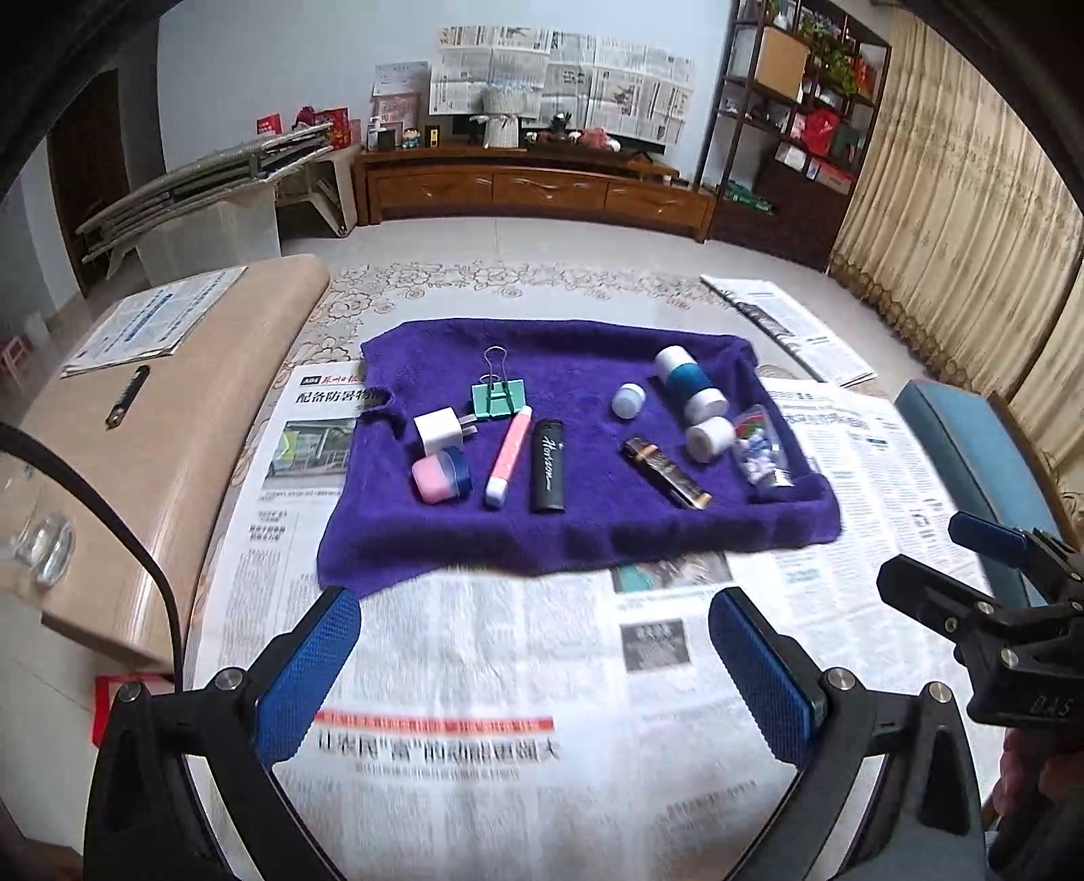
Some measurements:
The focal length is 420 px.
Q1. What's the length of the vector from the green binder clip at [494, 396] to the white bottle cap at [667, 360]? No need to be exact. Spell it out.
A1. Sixteen centimetres

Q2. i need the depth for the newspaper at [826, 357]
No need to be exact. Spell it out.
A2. Forty-seven centimetres

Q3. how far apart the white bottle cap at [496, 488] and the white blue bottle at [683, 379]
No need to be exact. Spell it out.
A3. Nineteen centimetres

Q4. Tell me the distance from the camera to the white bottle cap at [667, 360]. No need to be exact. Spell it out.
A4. Thirty-five centimetres

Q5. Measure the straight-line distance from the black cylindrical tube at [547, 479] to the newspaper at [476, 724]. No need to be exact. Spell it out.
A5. Sixteen centimetres

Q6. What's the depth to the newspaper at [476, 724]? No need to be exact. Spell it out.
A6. Nineteen centimetres

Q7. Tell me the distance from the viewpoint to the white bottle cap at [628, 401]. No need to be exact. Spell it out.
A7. Thirty-two centimetres

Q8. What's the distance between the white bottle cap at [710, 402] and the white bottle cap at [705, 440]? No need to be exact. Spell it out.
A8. Four centimetres

